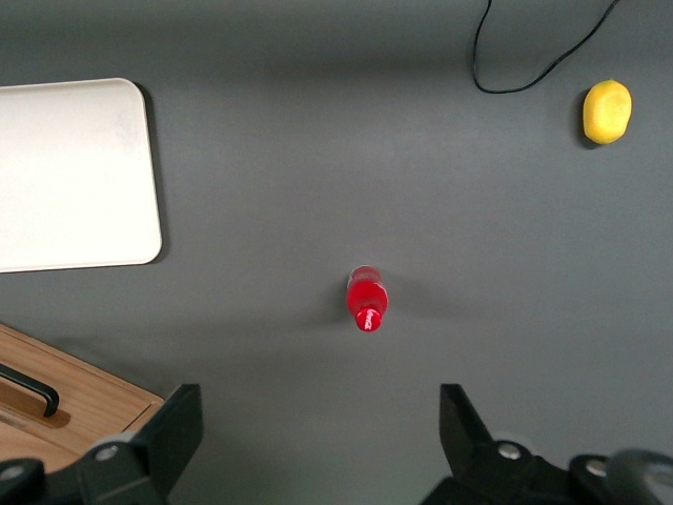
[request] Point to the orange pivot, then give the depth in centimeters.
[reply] not in this picture
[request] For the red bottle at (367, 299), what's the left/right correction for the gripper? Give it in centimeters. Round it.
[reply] right by 4 cm
